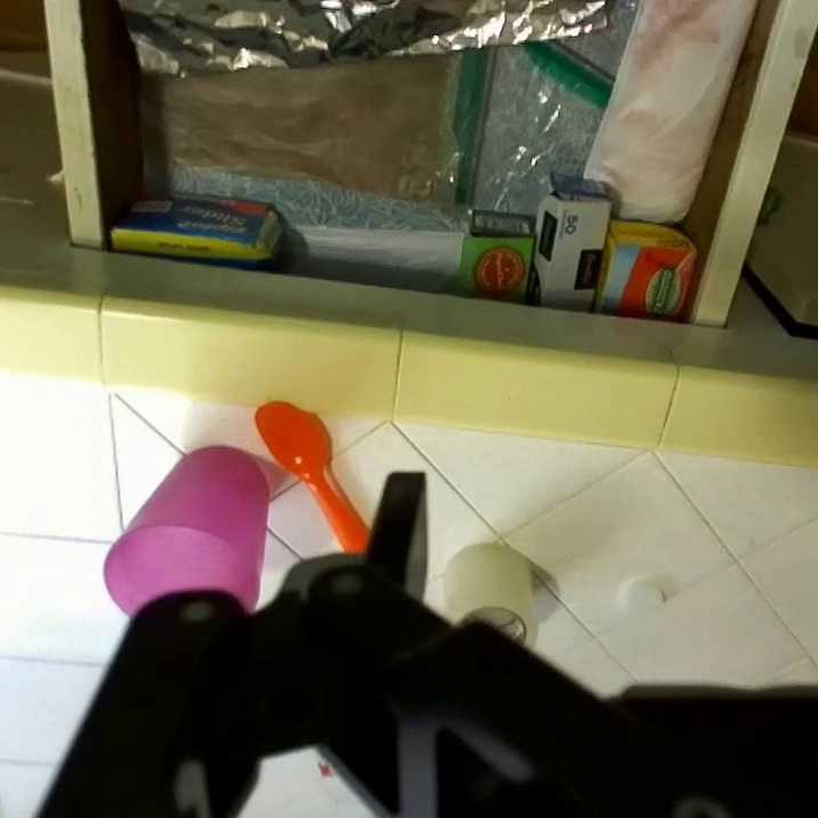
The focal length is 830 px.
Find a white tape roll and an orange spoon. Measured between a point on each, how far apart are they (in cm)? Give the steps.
White tape roll: pixel (490, 584), depth ~ 48.8 cm
Orange spoon: pixel (314, 467), depth ~ 47.1 cm
Offset in the image plane ~ 12.2 cm
Depth offset = 48.8 - 47.1 = 1.7 cm
Distance = sqrt(offset in the image plane**2 + depth offset**2) = sqrt(12.2**2 + 1.7**2) = 12.3 cm
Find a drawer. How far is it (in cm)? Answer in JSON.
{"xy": [75, 125], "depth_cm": 49.5}
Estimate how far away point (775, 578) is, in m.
0.543
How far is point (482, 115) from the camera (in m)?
0.577
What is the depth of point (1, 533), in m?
0.503
